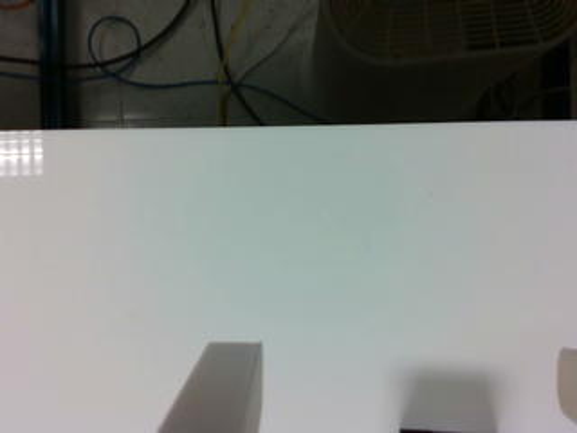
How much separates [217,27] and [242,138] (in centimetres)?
105.0

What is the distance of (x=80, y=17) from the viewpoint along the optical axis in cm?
129.0

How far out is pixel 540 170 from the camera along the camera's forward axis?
1.058ft

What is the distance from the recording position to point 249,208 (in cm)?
32.2

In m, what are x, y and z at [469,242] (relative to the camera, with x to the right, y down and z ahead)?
(0.104, 0.016, 0.322)

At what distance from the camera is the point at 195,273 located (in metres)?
0.322

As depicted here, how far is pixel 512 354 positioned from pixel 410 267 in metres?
0.077

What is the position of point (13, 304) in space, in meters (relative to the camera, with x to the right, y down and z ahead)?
(-0.159, 0.051, 0.322)

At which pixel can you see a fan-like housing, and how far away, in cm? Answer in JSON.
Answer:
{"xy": [433, 31], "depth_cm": 82.4}

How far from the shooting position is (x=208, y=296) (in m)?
0.322

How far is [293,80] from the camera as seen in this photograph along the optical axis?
1286 millimetres

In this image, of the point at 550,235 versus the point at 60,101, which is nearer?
the point at 550,235

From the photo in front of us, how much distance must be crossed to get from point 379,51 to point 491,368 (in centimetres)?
60.2

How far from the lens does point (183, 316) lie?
0.322 metres

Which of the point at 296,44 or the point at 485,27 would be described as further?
the point at 296,44

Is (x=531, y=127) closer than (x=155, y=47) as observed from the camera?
Yes

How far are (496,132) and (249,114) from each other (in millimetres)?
1007

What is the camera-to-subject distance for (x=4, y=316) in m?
0.322
